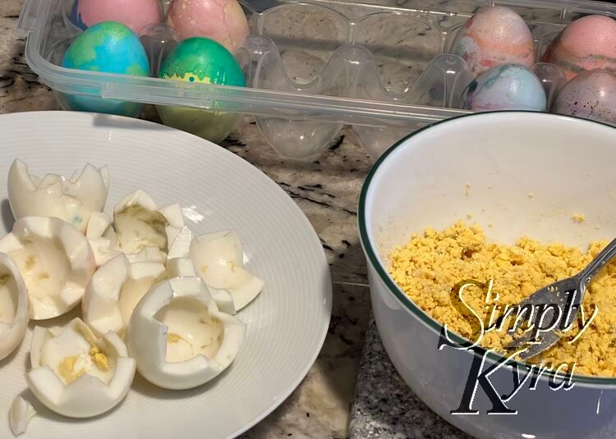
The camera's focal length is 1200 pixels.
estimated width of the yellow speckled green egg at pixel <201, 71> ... 4.5 cm
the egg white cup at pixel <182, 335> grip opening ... 4.7 cm
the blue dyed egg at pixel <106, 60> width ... 4.4 cm
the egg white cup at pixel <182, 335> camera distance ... 51.2 cm
